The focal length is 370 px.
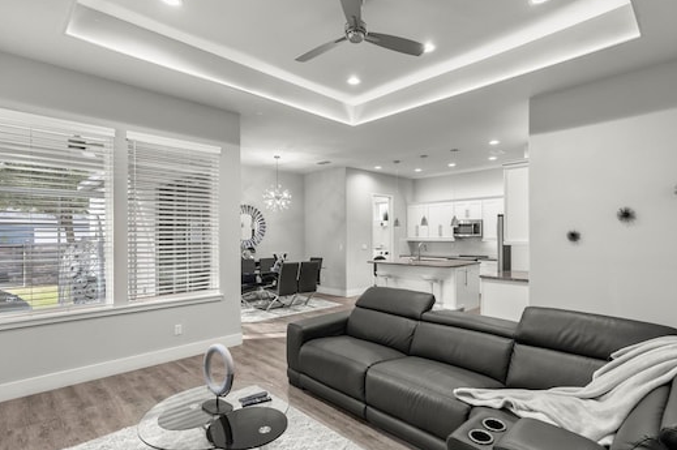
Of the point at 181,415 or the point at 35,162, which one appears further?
the point at 35,162

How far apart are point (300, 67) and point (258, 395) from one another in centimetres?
334

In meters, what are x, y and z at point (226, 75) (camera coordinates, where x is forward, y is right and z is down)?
(3.93, -1.14, -1.54)

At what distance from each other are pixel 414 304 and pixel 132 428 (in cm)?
233

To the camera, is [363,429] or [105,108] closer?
[363,429]

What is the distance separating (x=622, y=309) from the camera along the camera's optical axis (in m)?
3.32

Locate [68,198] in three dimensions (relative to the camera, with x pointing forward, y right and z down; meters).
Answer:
(3.66, -2.51, -0.24)

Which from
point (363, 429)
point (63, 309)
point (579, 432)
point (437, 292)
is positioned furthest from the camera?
point (437, 292)

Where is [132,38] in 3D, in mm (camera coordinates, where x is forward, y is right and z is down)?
(3388, -1770, -1615)

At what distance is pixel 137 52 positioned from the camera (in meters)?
3.45

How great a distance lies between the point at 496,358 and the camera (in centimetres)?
243

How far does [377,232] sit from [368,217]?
1.74 meters

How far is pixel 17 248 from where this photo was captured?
339cm

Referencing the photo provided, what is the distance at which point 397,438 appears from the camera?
7.94ft

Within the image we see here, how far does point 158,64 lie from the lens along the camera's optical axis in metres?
3.53

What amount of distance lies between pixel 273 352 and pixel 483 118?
4.03 m

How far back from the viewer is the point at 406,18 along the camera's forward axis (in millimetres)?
3143

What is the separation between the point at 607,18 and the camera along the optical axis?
2908 mm

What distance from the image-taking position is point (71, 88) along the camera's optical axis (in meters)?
3.69

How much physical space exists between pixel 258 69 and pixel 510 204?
3.53 metres

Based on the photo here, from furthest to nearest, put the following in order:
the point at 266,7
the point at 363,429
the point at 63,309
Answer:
the point at 63,309 > the point at 266,7 > the point at 363,429

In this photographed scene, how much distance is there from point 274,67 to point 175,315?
2.99 metres
